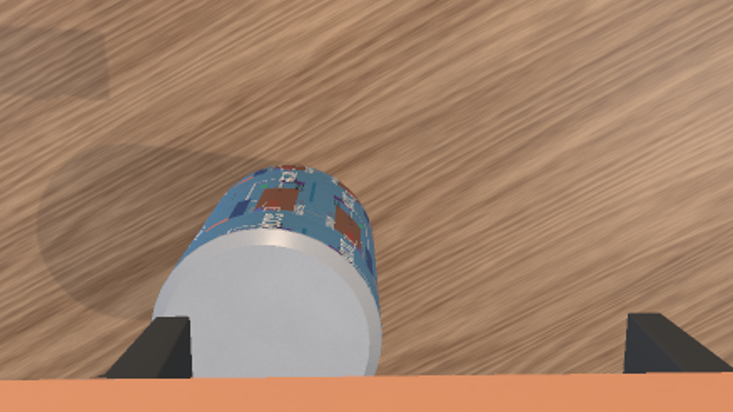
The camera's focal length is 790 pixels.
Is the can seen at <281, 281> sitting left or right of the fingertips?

Left.

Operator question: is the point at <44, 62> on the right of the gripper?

No.

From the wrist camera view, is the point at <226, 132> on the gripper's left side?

Yes.

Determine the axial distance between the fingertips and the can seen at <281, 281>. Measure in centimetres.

Roughly 11.6 centimetres.

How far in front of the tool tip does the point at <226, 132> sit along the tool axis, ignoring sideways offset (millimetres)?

Roughly 225 millimetres.

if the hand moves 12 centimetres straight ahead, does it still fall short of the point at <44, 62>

Yes.

